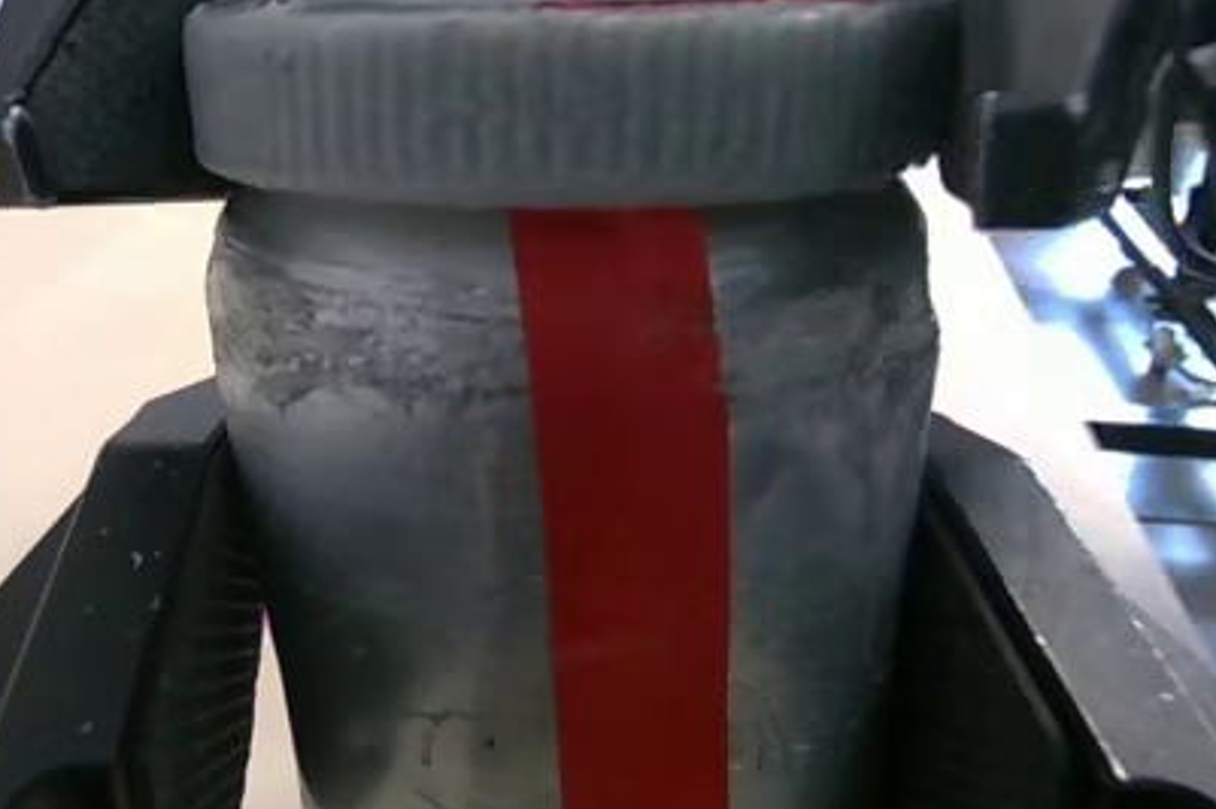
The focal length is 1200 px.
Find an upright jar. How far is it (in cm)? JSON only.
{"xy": [574, 640], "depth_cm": 6.7}
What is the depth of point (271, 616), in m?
0.081
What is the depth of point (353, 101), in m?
0.061
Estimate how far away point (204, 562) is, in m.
0.074
